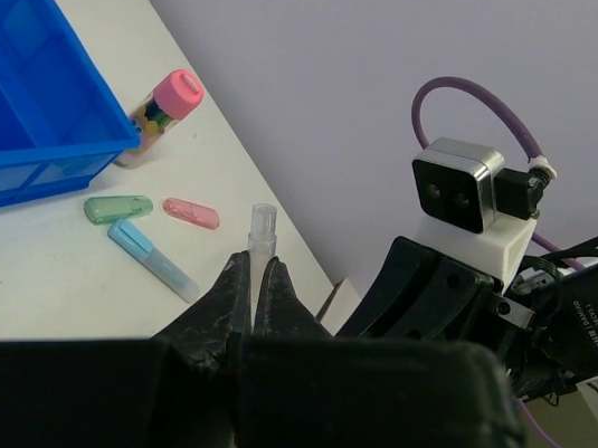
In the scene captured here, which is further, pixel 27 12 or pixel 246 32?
pixel 246 32

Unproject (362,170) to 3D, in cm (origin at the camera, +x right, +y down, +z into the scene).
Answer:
(10.8, -9.2, 75.5)

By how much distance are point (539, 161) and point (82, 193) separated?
1.278ft

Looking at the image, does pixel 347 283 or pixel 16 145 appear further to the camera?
pixel 347 283

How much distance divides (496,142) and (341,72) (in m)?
0.266

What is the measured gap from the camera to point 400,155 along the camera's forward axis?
73.0 cm

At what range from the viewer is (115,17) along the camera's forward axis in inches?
24.94

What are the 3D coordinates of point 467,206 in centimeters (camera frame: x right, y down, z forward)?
(8.5, -0.9, 22.6)

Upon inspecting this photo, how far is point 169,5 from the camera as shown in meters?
0.783

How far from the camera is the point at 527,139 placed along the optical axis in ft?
0.788

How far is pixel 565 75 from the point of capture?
628 mm

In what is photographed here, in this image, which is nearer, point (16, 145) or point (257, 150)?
point (16, 145)

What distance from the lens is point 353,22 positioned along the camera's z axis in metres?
0.696

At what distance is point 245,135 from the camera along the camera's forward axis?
0.804 meters

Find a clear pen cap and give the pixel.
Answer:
(259, 229)

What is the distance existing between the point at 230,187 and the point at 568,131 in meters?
0.498

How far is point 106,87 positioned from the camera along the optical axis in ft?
1.313

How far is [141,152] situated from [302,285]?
0.334 meters
